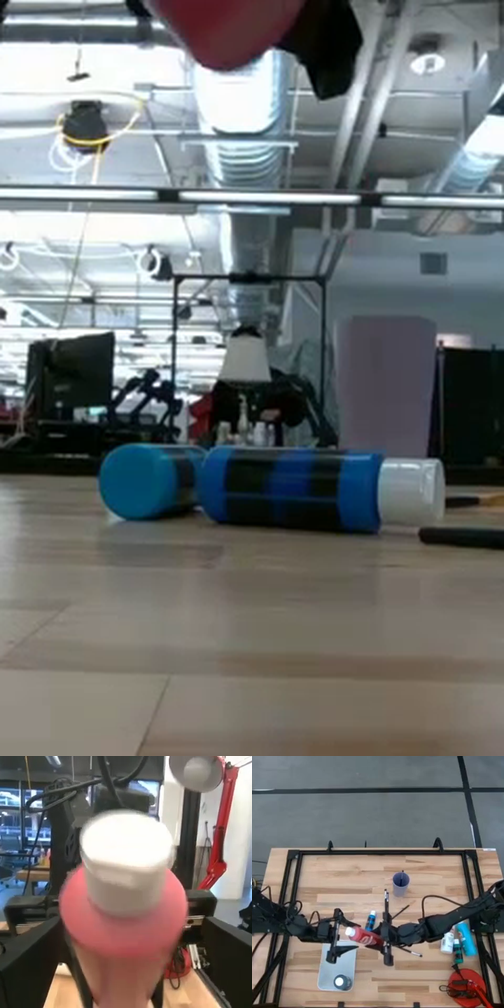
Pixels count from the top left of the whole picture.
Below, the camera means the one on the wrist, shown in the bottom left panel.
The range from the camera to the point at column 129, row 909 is 7 centimeters.
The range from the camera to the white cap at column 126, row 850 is 6 centimeters.
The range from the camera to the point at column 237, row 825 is 414 centimeters.
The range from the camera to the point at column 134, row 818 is 7 centimeters.
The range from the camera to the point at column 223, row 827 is 57 centimeters.
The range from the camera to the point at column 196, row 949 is 60 centimeters.
